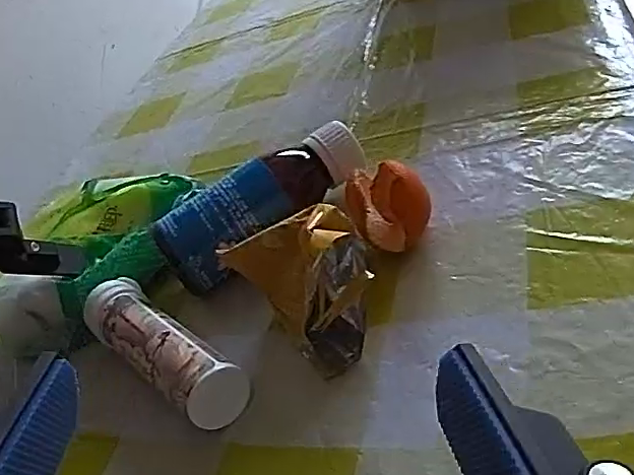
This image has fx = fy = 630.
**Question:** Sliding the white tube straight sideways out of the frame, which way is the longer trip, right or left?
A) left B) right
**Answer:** B

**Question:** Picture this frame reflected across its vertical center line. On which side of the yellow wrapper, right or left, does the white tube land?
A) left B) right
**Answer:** B

